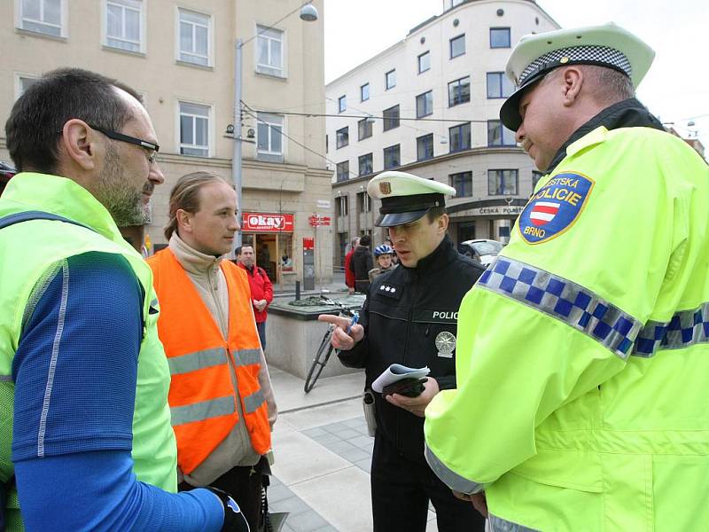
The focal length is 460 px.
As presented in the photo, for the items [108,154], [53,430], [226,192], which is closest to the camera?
[53,430]

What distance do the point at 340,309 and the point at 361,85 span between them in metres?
36.1

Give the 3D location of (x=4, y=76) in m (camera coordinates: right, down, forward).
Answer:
(-11.27, -6.10, 14.69)

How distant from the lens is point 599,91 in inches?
48.4

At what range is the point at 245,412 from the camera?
7.08 ft

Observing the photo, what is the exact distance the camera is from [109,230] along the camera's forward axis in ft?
3.92

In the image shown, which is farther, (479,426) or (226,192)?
(226,192)

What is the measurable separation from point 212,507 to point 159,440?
8.8 inches

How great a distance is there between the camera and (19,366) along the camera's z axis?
2.89 feet

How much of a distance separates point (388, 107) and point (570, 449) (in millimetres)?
37613

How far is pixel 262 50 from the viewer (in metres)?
19.2

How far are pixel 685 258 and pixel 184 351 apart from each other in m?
1.87

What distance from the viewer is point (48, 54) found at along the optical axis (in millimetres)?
15266

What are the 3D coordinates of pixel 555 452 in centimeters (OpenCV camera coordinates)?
(44, 41, 100)

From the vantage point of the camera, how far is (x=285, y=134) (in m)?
19.8

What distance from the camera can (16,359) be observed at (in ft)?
2.91

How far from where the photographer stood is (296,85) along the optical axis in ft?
65.5

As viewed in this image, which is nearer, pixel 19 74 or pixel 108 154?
pixel 108 154

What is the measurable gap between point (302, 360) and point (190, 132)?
14.4 metres

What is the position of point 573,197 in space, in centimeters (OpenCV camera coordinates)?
(48, -15, 99)

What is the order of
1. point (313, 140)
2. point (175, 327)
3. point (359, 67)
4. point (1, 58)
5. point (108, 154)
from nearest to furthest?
point (108, 154) → point (175, 327) → point (1, 58) → point (313, 140) → point (359, 67)

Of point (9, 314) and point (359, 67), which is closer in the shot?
point (9, 314)

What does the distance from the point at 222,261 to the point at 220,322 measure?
0.45m
